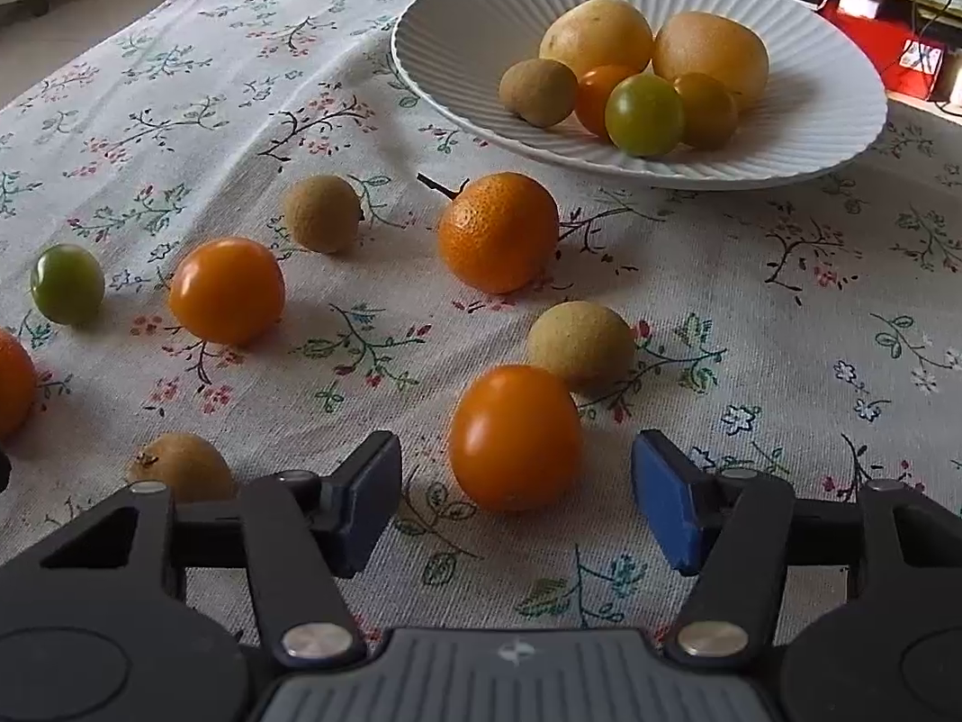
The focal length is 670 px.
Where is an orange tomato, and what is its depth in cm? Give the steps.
Pixel: (516, 439)
Opposite edges: (515, 365), (515, 511)
Apparent size = 511 - 365 = 146 px
True size ≈ 3.4 cm
Distance = focal length × true size / apparent size = 670 × 3.4 / 146 = 15.6 cm
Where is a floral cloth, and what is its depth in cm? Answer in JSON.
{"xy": [951, 317], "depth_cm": 20.4}
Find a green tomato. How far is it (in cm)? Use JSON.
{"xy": [67, 276], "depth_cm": 18.1}
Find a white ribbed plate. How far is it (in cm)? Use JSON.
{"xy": [822, 110], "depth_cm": 24.9}
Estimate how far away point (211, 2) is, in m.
0.385
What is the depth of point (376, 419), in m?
0.176
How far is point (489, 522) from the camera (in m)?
0.153
